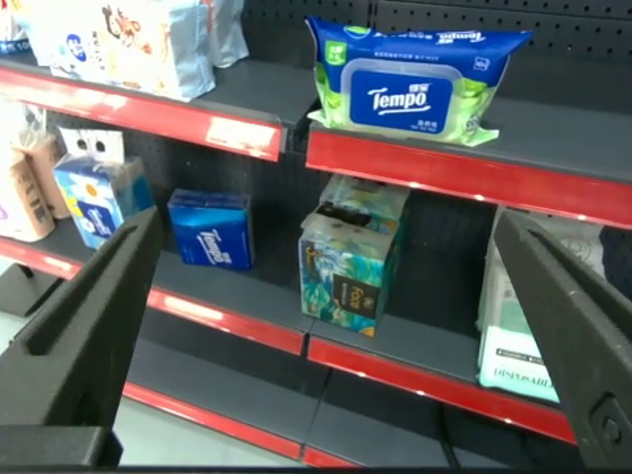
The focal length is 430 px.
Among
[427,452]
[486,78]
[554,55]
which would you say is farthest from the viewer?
[427,452]

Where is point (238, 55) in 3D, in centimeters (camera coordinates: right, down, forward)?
(-10.7, -25.0, 59.2)

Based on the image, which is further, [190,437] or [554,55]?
[190,437]

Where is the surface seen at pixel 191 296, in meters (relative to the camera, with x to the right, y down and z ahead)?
(-0.237, 0.114, 0.803)

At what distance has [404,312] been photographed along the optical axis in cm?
77.6

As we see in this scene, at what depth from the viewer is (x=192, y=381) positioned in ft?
3.567

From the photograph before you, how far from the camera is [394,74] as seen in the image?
0.408 metres

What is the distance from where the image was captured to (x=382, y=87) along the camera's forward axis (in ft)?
1.372

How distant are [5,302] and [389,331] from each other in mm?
1767

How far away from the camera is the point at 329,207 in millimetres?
679

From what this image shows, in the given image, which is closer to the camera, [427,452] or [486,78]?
[486,78]

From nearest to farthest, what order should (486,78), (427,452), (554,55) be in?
(486,78), (554,55), (427,452)

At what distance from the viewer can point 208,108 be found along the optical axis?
490mm

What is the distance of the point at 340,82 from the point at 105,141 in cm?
55.6

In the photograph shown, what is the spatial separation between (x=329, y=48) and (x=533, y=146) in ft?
0.735

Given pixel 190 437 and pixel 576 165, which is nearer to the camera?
pixel 576 165

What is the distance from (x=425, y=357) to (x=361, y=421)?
394mm

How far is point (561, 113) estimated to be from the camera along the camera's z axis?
1.620 ft

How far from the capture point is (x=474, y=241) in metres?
0.859

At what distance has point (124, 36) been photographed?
0.468 meters

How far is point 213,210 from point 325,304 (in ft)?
0.848

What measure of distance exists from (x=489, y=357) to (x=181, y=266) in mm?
590

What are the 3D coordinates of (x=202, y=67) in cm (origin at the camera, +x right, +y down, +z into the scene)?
(-13.5, -19.9, 50.3)
